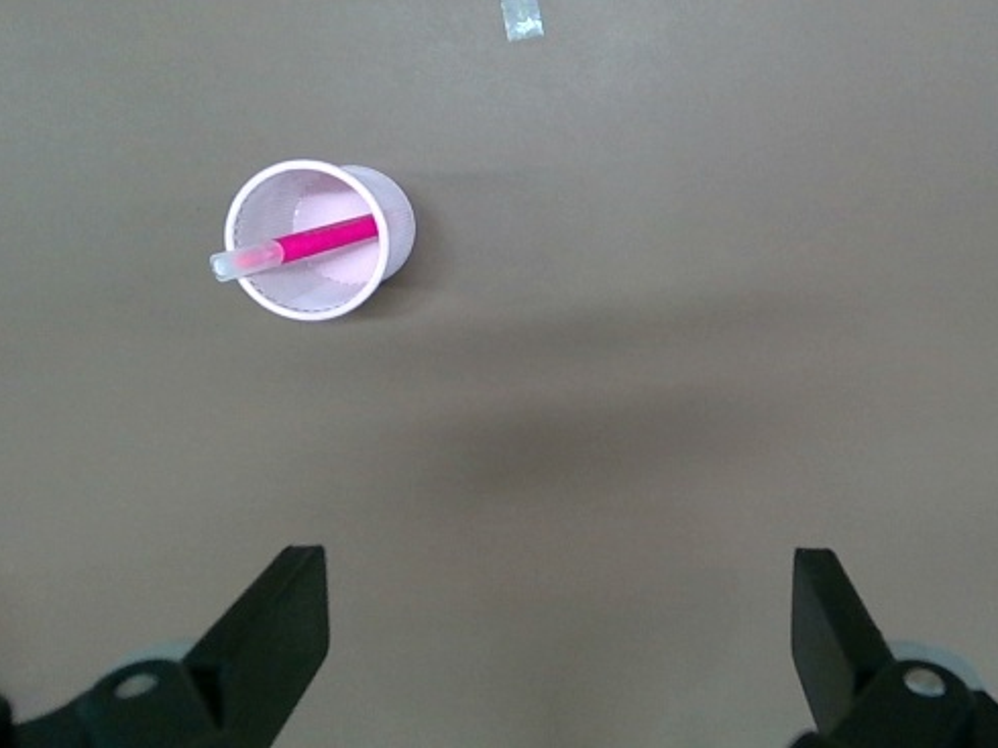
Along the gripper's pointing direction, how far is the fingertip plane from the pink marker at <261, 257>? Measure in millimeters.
Something like 281 millimeters.

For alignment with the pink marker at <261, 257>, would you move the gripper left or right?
left

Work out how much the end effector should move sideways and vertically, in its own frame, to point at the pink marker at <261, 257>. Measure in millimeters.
You'd move 187 millimeters left and 43 millimeters up.

